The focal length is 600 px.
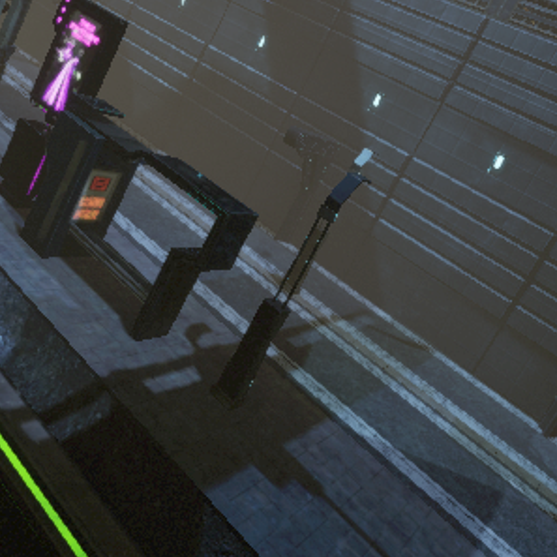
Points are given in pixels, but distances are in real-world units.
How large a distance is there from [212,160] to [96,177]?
1426 centimetres

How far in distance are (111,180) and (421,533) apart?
34.7 feet

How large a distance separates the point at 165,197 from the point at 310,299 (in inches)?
279

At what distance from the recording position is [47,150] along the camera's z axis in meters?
14.8

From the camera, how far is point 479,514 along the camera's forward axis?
1514 centimetres

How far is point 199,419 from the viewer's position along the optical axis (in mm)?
12804

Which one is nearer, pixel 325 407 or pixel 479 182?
pixel 325 407

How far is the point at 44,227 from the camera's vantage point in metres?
14.9

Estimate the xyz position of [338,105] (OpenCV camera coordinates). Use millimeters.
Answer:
(2598, -7523, 25156)

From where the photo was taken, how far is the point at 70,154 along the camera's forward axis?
47.1ft

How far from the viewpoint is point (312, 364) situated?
57.3ft

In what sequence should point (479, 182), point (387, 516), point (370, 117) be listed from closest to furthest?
1. point (387, 516)
2. point (479, 182)
3. point (370, 117)

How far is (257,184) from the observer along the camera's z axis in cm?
2746

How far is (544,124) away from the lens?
21.3 metres

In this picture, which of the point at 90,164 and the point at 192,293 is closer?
the point at 90,164

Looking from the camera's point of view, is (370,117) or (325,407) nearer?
(325,407)

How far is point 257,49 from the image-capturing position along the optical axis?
2697 cm

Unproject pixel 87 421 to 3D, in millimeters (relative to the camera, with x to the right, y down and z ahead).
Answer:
(-3643, 2582, 12002)

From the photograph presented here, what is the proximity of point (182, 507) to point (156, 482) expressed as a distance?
63cm

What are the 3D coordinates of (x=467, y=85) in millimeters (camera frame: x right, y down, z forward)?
(7248, -7429, 22207)

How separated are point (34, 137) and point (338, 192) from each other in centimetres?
902

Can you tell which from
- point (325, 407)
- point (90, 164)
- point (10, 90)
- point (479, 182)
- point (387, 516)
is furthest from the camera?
point (10, 90)

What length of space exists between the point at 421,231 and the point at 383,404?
8.44 metres
